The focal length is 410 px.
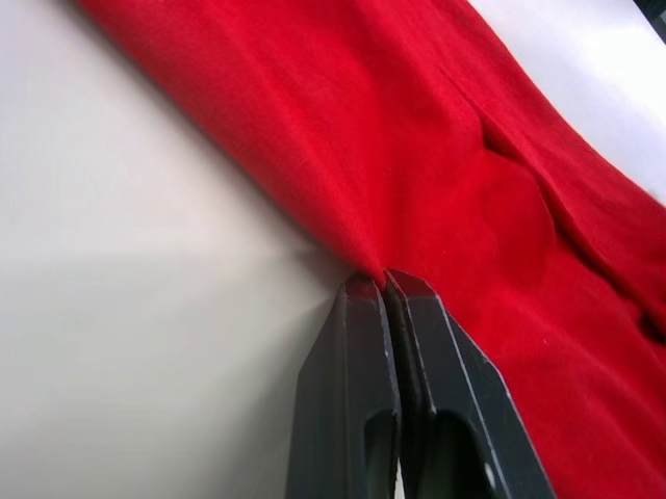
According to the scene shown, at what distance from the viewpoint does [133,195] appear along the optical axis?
3.34 inches

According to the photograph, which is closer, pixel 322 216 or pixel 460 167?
pixel 322 216

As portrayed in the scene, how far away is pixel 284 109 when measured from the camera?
0.09 metres

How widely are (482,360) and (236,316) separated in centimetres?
4.8

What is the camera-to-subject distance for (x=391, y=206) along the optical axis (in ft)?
0.35

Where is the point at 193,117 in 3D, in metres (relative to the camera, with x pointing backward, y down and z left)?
(-0.090, -0.029, 0.031)

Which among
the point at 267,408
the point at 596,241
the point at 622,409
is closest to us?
the point at 267,408

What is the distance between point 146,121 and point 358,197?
50mm

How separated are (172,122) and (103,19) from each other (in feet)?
0.09

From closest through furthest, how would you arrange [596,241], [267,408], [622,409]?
[267,408] → [622,409] → [596,241]

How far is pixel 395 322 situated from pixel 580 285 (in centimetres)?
10.1

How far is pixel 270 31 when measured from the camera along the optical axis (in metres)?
0.10

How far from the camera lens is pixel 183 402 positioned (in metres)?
0.07

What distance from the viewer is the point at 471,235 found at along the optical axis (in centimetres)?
11.7

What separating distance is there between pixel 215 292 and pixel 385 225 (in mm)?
45

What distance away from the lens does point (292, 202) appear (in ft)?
0.29

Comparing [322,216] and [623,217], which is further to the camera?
[623,217]

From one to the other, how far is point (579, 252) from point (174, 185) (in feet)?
0.47

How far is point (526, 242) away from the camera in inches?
5.18

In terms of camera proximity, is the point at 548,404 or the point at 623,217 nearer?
the point at 548,404

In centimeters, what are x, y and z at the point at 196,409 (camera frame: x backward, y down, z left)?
(-7.4, 2.9, 2.5)

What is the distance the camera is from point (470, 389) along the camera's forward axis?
60 millimetres

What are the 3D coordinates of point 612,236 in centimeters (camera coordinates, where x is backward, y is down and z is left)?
(-16.3, -0.5, -11.2)
